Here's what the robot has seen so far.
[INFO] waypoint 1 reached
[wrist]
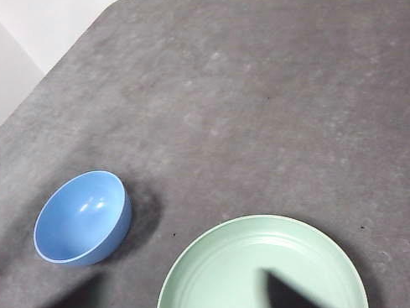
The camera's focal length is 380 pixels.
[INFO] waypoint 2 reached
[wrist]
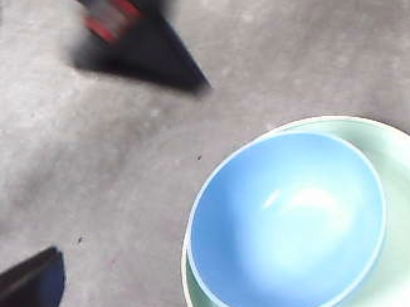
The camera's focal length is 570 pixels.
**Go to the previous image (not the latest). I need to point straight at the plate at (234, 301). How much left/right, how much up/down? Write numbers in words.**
Fifty-two millimetres right / one hundred seventy-two millimetres down

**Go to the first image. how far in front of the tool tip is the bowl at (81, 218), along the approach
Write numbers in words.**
Three hundred seventy-three millimetres

